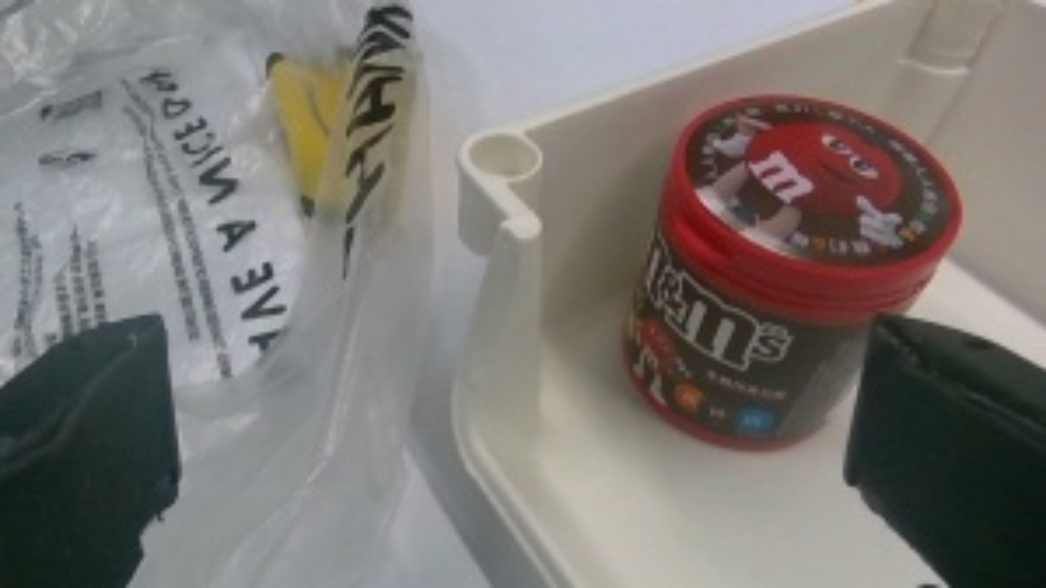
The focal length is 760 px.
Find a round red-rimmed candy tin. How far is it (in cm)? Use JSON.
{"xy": [809, 208], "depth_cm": 16.6}
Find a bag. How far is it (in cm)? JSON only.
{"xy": [106, 141], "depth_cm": 29.3}
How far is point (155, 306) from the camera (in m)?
0.24
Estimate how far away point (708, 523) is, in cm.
19.9
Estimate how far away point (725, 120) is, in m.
0.19
